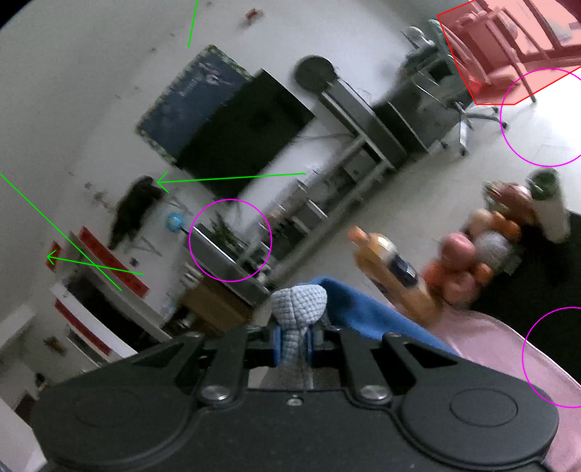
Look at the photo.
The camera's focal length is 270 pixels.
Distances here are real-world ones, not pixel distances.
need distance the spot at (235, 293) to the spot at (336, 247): Approximately 3.4 feet.
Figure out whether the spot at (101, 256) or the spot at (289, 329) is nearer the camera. The spot at (289, 329).
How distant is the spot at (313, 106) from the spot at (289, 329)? Approximately 8.0 feet.
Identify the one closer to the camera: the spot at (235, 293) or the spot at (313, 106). The spot at (313, 106).
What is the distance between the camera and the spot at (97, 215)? Approximately 7.5 feet.
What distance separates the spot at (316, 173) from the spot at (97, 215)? Approximately 7.6 feet.
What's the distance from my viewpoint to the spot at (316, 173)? Approximately 7.5 feet.
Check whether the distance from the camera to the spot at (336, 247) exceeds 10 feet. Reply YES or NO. NO.
